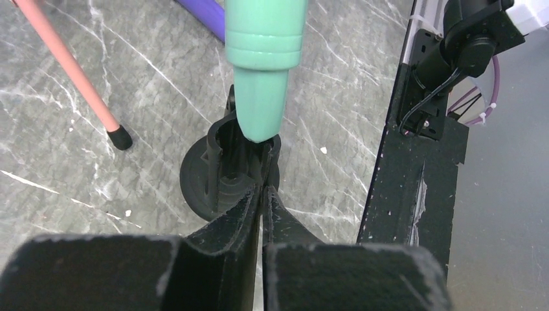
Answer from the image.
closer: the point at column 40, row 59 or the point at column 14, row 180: point at column 14, row 180
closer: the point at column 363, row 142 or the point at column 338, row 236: point at column 338, row 236
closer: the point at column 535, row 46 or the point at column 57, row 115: point at column 57, row 115
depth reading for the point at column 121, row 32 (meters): 0.376
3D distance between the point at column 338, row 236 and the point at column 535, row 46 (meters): 0.544
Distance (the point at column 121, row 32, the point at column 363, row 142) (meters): 0.363
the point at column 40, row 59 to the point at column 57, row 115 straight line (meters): 0.082
